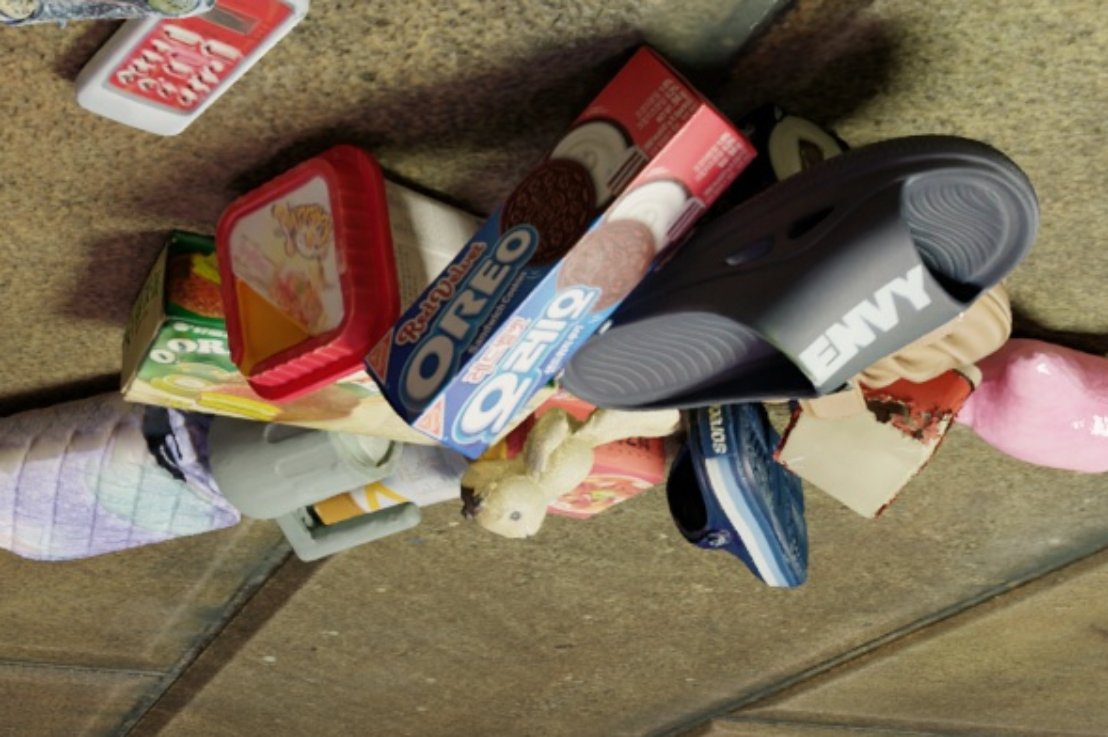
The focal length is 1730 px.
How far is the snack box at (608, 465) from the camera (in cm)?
122.4
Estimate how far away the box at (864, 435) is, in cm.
109.0
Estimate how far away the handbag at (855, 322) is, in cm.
94.7
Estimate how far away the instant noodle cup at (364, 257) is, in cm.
91.1
